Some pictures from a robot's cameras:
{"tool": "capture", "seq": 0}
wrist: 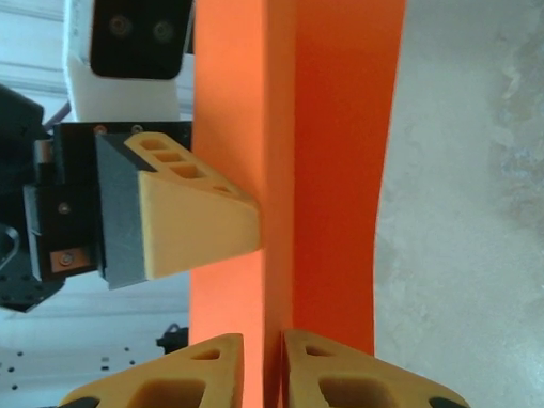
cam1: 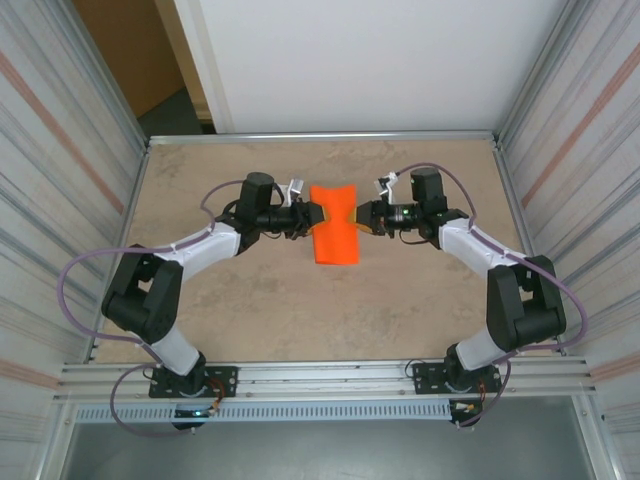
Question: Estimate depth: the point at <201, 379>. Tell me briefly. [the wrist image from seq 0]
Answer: Close to 7.0 cm.

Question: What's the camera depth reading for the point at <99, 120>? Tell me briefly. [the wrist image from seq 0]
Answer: Looks like 17.2 cm.

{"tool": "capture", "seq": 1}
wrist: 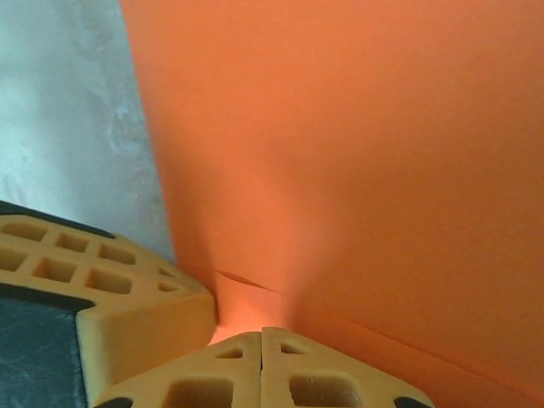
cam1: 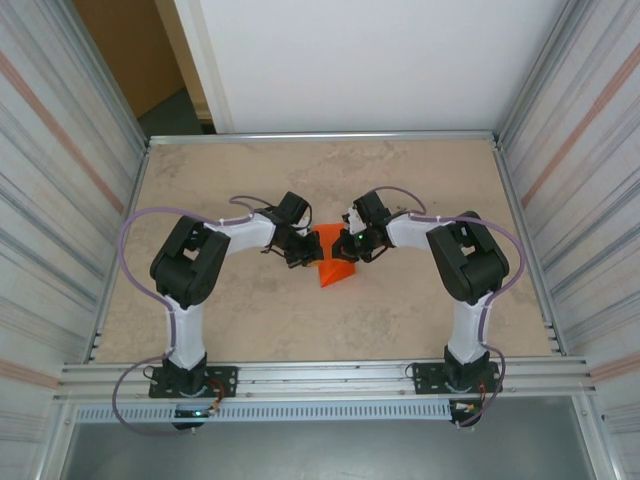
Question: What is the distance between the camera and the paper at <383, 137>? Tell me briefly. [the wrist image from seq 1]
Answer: 7.0 cm, roughly.

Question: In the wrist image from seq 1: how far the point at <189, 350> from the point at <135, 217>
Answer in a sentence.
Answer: The distance is about 4.8 cm.

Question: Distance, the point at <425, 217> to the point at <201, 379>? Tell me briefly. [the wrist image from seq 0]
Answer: Close to 27.1 cm.

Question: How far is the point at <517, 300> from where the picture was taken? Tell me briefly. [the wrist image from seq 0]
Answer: Close to 24.0 cm.

